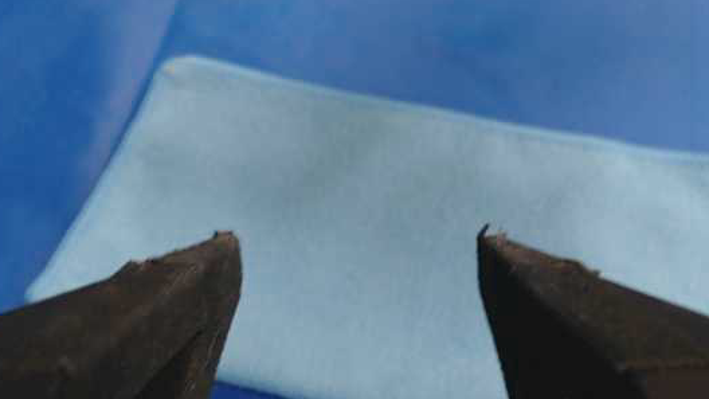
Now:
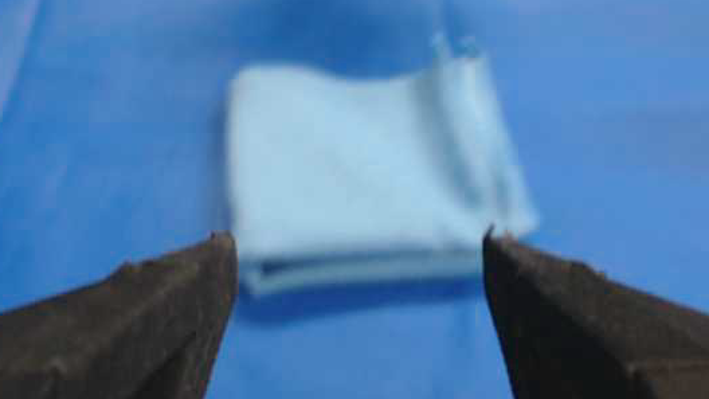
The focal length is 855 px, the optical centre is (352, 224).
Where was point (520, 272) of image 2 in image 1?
on the gripper
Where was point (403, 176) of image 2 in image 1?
hidden
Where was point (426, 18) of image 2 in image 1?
[693, 56]
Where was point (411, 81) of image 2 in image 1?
[671, 159]
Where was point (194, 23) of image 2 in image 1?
[382, 20]
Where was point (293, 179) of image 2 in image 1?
hidden
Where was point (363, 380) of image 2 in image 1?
out of view
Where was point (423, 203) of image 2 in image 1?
hidden
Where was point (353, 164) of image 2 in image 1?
hidden
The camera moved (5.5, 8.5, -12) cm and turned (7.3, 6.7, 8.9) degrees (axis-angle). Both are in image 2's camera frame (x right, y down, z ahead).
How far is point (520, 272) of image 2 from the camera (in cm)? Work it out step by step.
In image 1: it moves with the camera, so can't triangulate
Estimated depth ≈ 12.7 cm
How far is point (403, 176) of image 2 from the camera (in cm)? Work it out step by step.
In image 1: hidden, so can't triangulate
Estimated depth ≈ 43.6 cm
